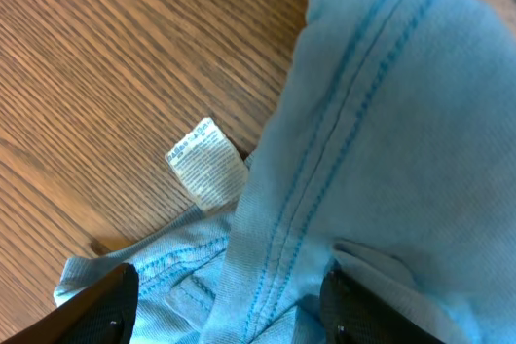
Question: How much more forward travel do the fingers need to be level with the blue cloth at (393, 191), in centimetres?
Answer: 1.2 centimetres.

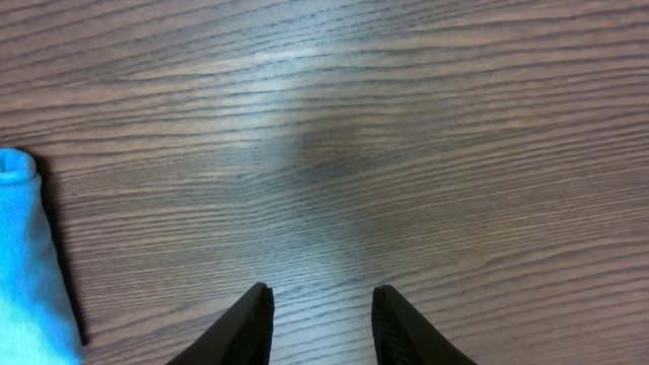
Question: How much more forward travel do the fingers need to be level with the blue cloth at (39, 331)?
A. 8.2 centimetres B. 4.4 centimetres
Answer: A

